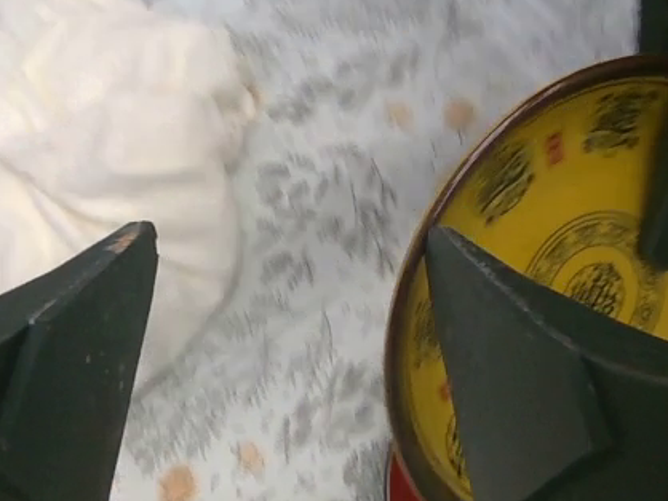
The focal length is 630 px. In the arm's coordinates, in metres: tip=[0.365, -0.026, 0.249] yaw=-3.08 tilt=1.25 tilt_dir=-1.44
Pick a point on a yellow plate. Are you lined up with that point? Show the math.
Yellow plate: pixel (547, 193)
Going straight down, the gripper lands at: (374, 335)
Gap right in the image ≈ 0.065 m
Gap up in the image ≈ 0.018 m
Image right, in the arm's axes = (cos(yaw), sin(yaw)) = (cos(-3.08), sin(-3.08)) = (-0.998, -0.062)
Image up, in the arm's axes = (-sin(yaw), cos(yaw)) = (0.062, -0.998)
Move = gap right × image right + gap up × image up = 0.065 × (-0.998, -0.062) + 0.018 × (0.062, -0.998) = (-0.064, -0.022) m
New position = tip + move = (0.365, -0.026) + (-0.064, -0.022) = (0.301, -0.048) m
Length of the move = √((-0.064)² + (-0.022)²) = 0.068 m
Lined up (within 0.02 m)? 0.068 ≥ 0.02, so no
